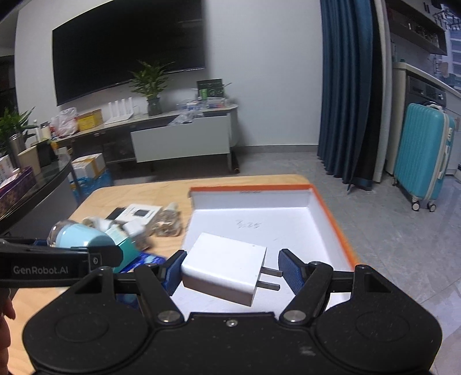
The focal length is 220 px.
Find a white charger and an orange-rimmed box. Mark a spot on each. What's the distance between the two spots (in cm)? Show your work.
White charger: at (223, 271), depth ≈ 11.3 cm
Orange-rimmed box: at (331, 219), depth ≈ 28.6 cm
Offset in the image plane ≈ 14.8 cm
Depth offset = 28.6 - 11.3 = 17.3 cm
Total distance = √(offset in the image plane² + depth offset²) = √(14.8² + 17.3²) = 22.8 cm
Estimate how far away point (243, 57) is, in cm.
130.8
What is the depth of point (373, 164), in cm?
107.5
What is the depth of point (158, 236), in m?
0.342
